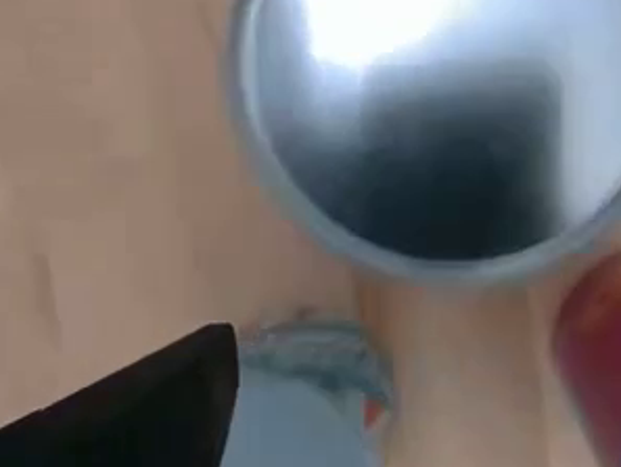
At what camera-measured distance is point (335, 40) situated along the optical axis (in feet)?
0.314

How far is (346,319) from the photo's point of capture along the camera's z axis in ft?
0.664

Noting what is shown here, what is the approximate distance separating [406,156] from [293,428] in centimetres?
8.1

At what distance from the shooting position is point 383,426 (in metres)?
0.186

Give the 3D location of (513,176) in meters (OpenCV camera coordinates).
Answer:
(0.029, -0.008, 0.094)

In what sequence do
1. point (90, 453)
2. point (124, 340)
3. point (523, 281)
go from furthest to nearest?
point (124, 340) → point (523, 281) → point (90, 453)

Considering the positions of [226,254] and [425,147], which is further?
[226,254]

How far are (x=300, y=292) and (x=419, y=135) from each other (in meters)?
0.114

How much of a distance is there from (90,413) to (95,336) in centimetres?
14.5

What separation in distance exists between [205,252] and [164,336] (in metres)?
0.029

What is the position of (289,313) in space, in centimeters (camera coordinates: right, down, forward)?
(-0.5, 2.4, 20.5)

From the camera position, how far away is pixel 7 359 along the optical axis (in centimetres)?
22.3

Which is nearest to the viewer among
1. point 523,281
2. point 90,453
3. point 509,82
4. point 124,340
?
point 90,453

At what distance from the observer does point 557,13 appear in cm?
8.9

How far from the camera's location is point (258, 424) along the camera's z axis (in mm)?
154

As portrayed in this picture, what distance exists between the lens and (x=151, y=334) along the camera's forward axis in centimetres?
21.4

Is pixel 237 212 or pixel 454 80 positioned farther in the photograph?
pixel 237 212

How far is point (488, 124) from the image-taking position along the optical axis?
0.093m

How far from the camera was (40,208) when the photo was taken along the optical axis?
0.214 m

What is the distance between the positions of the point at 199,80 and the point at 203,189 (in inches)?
1.22

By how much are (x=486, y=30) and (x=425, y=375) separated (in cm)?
13.1

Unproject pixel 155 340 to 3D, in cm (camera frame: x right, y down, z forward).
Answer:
(-4.5, 3.2, 21.4)
